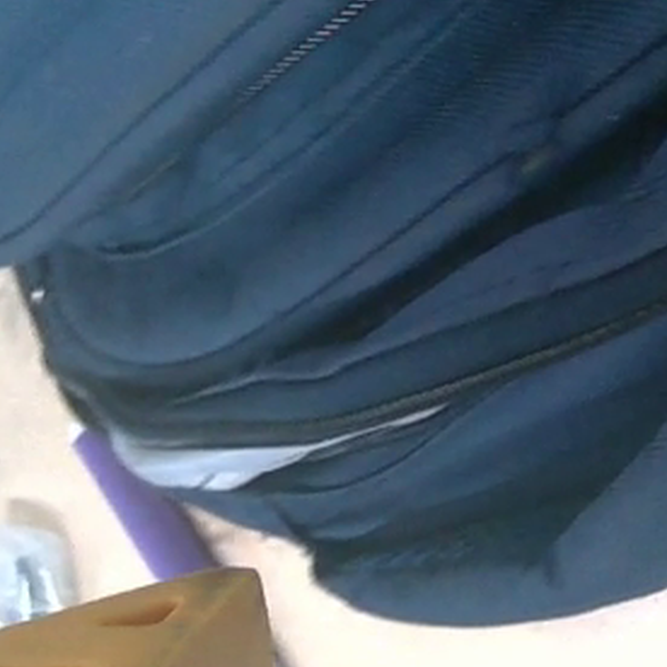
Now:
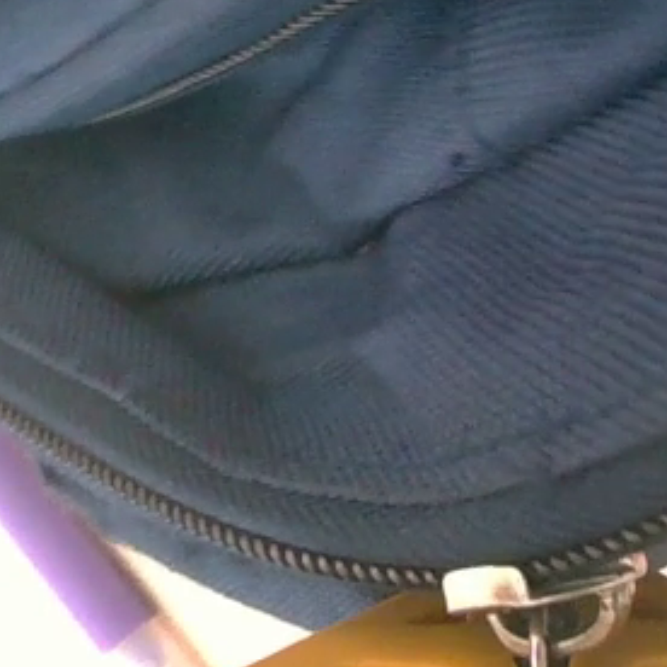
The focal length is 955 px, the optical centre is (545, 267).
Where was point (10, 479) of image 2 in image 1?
[167, 539]
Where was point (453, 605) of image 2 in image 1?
moved
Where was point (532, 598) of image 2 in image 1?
moved
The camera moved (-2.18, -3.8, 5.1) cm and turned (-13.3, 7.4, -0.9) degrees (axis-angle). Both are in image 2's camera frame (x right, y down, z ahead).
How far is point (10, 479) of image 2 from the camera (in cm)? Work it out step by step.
Match in image 1: (167, 539)
Lens distortion: small
With the camera's turn undone = (167, 539) rotated by (13.3, -7.4, 0.9) degrees = (31, 312)
Shift in y = 312 − 479 = -167 px
Pixels from centre = 312 − 267 = 45 px
Depth = (focal length × move down − pixels from centre × move ahead) / shift = (955 × (-3.8) − 45 × 5.1) / (-167) = (-3629 − 229.5) / (-167) = -3858.5 / (-167) = 23.1 cm
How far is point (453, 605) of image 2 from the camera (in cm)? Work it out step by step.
Match in image 1: it moved, so can't triangulate
Depth ≈ 7.4 cm
